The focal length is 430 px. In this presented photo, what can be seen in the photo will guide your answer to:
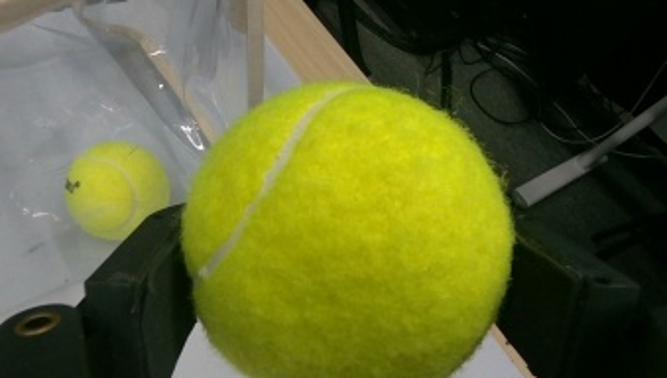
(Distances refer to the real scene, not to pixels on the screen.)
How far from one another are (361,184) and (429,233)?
0.043 ft

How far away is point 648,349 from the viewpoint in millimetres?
65

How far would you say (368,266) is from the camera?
65mm

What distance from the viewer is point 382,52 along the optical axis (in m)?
1.59

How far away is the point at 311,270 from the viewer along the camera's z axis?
6.6 cm

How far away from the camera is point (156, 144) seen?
35.3cm

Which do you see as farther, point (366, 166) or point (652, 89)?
point (652, 89)

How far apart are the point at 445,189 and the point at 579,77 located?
5.156 feet

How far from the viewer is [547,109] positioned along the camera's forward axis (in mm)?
1669

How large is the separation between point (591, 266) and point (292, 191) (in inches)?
2.05

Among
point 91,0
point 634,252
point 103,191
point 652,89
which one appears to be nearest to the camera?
point 103,191

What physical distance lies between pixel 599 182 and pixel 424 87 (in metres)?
0.69

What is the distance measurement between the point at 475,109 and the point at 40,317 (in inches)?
63.95

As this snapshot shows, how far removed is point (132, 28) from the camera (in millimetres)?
399

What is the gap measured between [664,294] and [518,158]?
0.58 metres

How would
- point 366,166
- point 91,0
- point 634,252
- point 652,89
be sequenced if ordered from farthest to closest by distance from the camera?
point 652,89 → point 634,252 → point 91,0 → point 366,166

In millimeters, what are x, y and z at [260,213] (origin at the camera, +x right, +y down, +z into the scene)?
(-12, 4, 67)

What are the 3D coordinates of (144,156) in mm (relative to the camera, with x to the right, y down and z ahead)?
(-126, -22, 277)

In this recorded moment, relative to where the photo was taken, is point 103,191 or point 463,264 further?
point 103,191

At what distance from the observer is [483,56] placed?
174.4cm

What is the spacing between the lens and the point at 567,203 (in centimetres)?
143.7

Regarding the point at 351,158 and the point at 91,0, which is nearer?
the point at 351,158

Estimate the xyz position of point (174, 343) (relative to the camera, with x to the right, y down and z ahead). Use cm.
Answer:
(-3.0, 2.9, 7.6)
